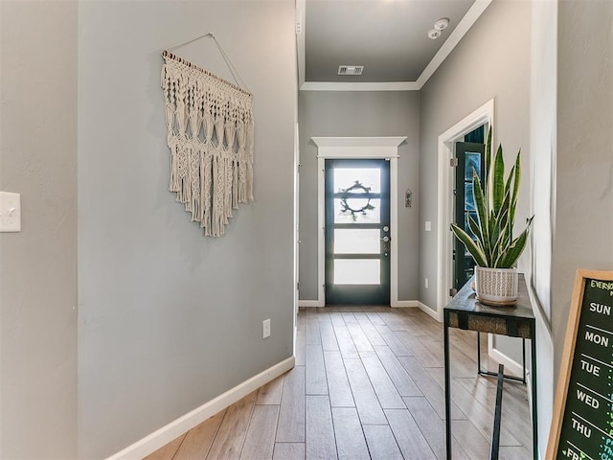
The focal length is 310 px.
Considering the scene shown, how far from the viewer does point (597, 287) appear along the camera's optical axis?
79 centimetres

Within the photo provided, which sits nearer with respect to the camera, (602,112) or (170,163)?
(602,112)

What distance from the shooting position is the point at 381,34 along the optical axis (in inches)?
121

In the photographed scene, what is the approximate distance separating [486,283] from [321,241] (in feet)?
9.50

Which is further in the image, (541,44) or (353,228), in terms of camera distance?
(353,228)

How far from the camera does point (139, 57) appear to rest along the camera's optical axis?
4.65 feet

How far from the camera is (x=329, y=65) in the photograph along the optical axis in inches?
143

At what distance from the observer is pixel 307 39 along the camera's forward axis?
3.15 meters

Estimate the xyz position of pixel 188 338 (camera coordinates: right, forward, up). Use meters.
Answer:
(-0.62, 1.63, -0.57)

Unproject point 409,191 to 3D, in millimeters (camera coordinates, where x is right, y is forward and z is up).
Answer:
(1364, 4121, 514)

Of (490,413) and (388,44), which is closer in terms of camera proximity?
(490,413)

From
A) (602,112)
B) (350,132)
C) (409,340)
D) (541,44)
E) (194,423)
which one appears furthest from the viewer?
(350,132)

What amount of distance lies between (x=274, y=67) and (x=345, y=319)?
2.67 m

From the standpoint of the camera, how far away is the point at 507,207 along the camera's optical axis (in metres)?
1.34

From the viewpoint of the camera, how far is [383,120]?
13.5 ft

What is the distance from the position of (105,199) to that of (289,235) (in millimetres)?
1225

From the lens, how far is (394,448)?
4.84ft

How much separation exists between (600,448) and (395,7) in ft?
10.3

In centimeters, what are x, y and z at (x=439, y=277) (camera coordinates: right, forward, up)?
(150, 351, -53)

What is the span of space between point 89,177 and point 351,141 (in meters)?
3.32

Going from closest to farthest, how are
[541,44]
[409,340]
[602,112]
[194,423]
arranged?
1. [602,112]
2. [541,44]
3. [194,423]
4. [409,340]

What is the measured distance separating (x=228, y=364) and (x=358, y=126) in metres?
3.33

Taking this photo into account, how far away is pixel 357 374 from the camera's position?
2230 millimetres
